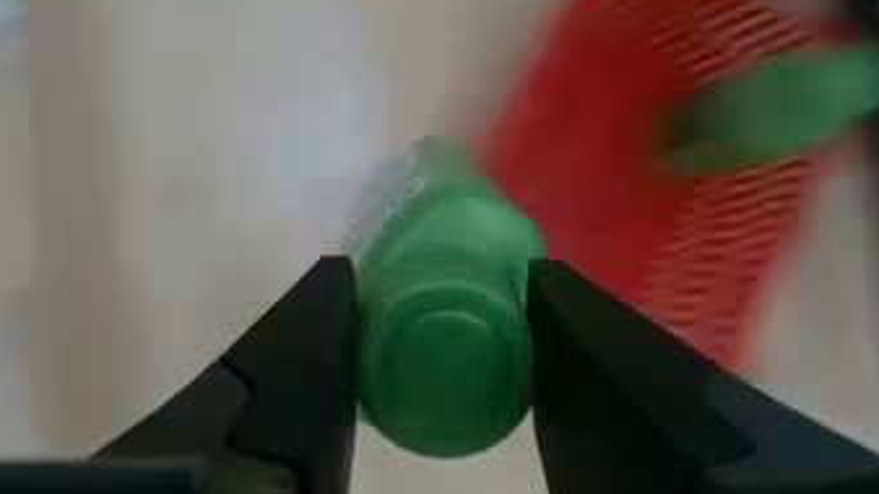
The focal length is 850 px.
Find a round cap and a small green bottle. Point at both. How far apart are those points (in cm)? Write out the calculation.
Round cap: pixel (446, 328), depth ≈ 9.3 cm
Small green bottle: pixel (446, 245), depth ≈ 10.3 cm
Offset in the image plane ≈ 0.8 cm
Depth offset = 10.3 - 9.3 = 1.0 cm
Straight-line distance = sqrt(offset in the image plane^2 + depth offset^2) = sqrt(0.8^2 + 1.0^2) = 1.3 cm
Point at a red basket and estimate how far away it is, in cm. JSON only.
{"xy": [677, 240], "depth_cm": 33.5}
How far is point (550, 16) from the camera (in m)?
0.352
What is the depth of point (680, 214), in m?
0.339
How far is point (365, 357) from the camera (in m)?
0.095
